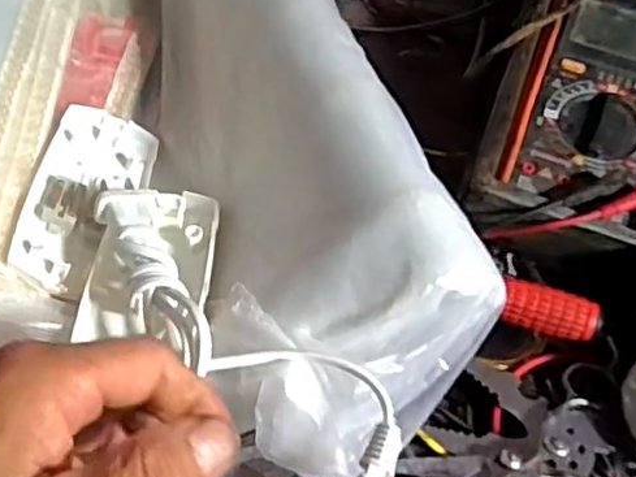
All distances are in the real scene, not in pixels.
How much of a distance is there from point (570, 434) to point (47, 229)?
253mm

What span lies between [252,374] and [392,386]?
2.01 inches

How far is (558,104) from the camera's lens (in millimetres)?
460

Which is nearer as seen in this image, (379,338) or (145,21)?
(379,338)

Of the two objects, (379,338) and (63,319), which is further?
(63,319)

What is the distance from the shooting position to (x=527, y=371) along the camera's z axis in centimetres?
38.0

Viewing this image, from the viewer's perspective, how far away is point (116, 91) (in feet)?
1.36

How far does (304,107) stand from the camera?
12.72 inches

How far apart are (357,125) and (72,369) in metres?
0.15

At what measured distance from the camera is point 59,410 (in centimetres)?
20.8

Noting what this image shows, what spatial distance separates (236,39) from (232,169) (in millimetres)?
64

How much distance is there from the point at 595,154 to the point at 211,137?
21.3 centimetres

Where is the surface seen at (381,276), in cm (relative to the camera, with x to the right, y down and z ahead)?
(2.2, 1.4, 28.8)

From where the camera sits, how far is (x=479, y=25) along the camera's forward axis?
57.7 centimetres

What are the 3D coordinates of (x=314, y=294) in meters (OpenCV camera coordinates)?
(-0.002, 0.022, 0.297)

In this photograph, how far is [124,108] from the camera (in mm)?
414

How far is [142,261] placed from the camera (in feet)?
1.04

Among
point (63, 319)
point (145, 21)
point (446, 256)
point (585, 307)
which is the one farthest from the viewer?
point (145, 21)

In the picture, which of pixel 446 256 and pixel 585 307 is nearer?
pixel 446 256

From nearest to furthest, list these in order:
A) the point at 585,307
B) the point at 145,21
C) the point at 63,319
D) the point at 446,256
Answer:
the point at 446,256, the point at 63,319, the point at 585,307, the point at 145,21

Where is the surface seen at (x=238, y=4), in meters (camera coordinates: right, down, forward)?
(-0.039, -0.114, 0.367)

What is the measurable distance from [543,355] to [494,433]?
5.7 centimetres

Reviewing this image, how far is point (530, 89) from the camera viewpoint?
1.503 feet
